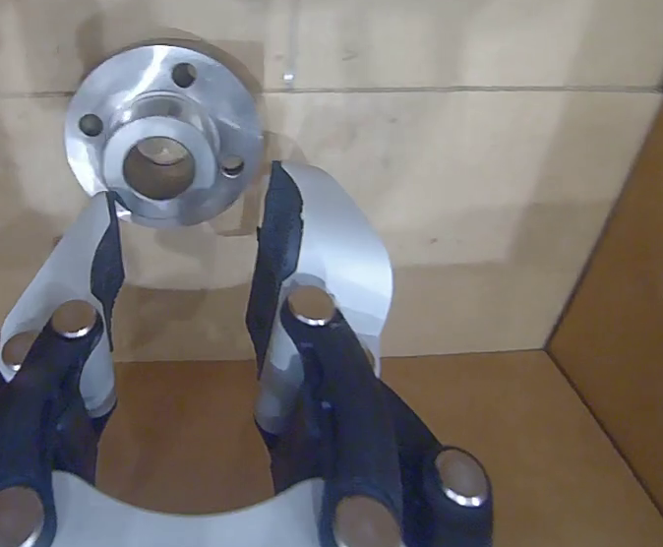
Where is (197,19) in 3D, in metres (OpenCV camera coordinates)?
(-0.037, -0.071, 0.121)

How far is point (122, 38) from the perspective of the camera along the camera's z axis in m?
0.118

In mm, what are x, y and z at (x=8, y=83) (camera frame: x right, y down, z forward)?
(-96, -56, 117)

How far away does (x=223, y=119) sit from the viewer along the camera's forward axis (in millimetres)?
131

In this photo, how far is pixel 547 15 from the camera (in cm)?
15.1

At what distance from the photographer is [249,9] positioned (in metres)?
0.124

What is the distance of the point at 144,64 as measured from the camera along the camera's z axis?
4.63 inches

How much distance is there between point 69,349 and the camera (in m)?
0.077

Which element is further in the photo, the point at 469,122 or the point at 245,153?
the point at 469,122

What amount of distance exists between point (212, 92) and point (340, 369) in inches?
3.39

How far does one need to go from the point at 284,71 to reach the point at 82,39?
2.41 inches

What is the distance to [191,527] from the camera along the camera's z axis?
6.1 cm

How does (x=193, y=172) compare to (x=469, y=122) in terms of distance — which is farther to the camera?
(x=469, y=122)

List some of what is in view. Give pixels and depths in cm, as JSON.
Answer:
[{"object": "flange", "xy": [138, 82], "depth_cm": 11.9}]

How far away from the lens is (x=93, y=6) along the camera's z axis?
0.362 feet

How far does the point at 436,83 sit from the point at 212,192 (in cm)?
8.0
